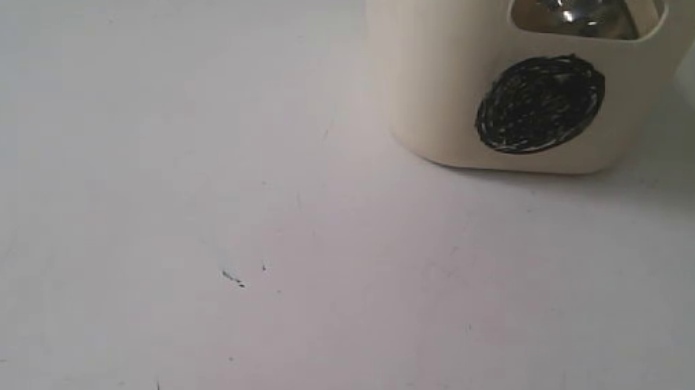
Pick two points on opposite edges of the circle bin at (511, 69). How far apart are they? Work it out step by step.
Physical size ≈ 16.9 cm
Opposite edges: (375, 71), (674, 71)
Apparent size = 674 - 375 = 299 px
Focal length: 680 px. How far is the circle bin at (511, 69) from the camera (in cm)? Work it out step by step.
Depth = focal length · physical size / apparent size = 680 · 16.9 / 299 = 38.4 cm
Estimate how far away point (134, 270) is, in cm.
31.9
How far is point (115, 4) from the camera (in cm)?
52.2
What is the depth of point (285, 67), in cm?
48.2
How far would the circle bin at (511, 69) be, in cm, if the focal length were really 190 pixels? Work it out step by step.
Depth = focal length · physical size / apparent size = 190 · 16.9 / 299 = 10.7 cm
